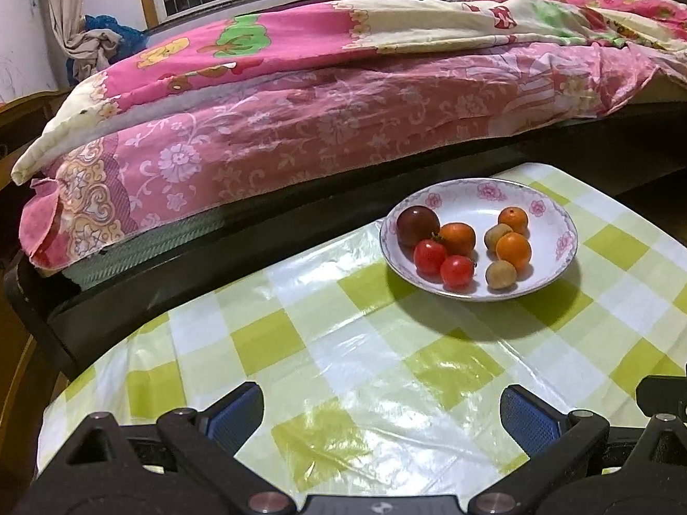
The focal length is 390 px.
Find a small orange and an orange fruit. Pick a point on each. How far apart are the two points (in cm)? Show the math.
Small orange: at (457, 236), depth ≈ 34.4 cm
Orange fruit: at (512, 248), depth ≈ 31.9 cm
Offset in the image plane ≈ 4.6 cm
Depth offset = 34.4 − 31.9 = 2.5 cm
Total distance = √(offset in the image plane² + depth offset²) = √(4.6² + 2.5²) = 5.2 cm
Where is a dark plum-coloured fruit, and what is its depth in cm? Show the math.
Pixel: (417, 224)
Opposite edges: (397, 235), (435, 213)
Span in pixels = √((435 − 397)² + (235 − 213)²) = 44 px
Actual span ≈ 4.1 cm
Depth = focal length × actual span / span in pixels = 390 × 4.1 / 44 = 36.3 cm
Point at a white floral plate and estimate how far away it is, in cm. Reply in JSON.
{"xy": [477, 201], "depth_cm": 40.8}
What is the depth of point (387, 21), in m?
0.403
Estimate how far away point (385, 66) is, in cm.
38.5
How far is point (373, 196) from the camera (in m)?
0.416
